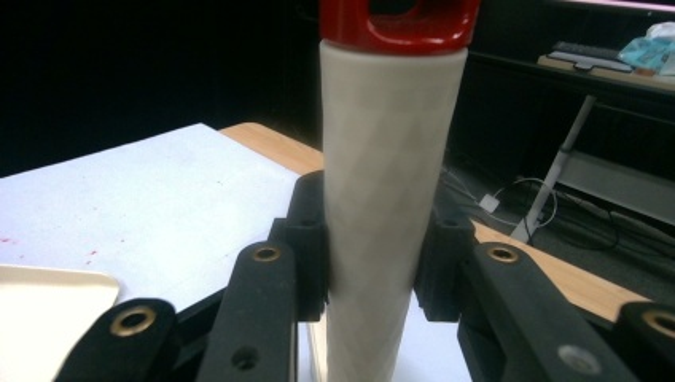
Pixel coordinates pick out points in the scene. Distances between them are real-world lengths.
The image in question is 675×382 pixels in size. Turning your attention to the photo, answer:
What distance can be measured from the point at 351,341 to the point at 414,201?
0.151 ft

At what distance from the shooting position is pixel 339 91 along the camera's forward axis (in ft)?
0.206

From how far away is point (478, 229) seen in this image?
0.396 metres

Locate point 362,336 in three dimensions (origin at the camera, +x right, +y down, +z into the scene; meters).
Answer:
(0.007, 0.038, 0.092)

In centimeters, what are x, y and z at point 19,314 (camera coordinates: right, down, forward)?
(-22.4, 8.7, 24.3)

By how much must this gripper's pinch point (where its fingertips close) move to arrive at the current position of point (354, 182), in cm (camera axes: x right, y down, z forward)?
(-0.5, -1.0, -4.2)

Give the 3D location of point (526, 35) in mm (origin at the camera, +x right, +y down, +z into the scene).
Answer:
(817, -671, 1473)

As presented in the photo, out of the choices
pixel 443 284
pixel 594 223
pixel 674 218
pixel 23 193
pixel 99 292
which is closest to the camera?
pixel 443 284

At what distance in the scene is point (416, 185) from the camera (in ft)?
0.230

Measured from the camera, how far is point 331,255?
3.33 inches

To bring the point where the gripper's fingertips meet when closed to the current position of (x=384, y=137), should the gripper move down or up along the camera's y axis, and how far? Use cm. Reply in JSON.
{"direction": "up", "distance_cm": 1.8}

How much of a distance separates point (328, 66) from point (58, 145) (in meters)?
0.974

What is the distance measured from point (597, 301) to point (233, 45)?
3.915 ft

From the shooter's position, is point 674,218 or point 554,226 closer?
point 674,218

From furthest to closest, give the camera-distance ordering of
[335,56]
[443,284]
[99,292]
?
[99,292], [443,284], [335,56]

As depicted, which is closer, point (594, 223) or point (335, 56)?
point (335, 56)

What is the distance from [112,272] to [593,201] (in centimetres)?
183.7

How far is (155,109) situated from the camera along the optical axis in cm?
98.5

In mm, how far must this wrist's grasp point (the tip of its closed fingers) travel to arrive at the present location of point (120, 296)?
241

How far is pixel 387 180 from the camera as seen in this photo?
0.223 feet

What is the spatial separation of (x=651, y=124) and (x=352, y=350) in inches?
58.90

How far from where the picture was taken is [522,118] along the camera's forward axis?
4.799 feet

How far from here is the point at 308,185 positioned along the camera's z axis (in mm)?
100

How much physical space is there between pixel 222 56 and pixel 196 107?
19.2 centimetres

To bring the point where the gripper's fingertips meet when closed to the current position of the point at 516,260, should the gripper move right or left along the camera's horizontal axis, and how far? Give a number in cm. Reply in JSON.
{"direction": "right", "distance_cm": 2.8}

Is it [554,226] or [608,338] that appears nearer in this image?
[608,338]

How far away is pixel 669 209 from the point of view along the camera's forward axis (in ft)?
3.915
